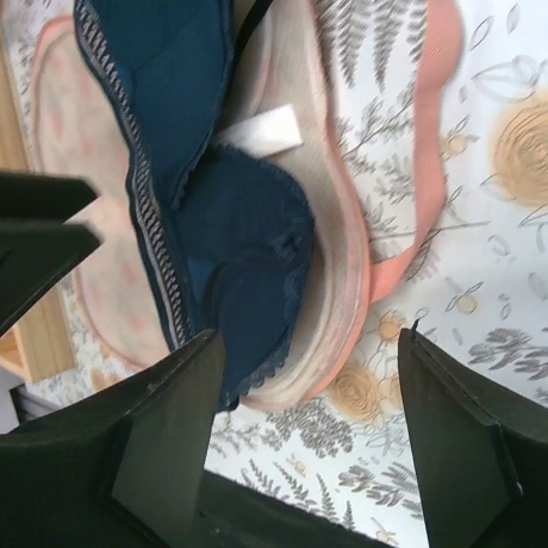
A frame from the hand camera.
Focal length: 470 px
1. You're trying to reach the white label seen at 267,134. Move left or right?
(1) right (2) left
2
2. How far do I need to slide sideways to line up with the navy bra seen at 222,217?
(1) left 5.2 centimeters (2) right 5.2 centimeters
1
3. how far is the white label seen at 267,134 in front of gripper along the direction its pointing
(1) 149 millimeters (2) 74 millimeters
1
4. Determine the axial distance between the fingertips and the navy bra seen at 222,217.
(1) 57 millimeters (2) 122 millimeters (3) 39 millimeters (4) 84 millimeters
2
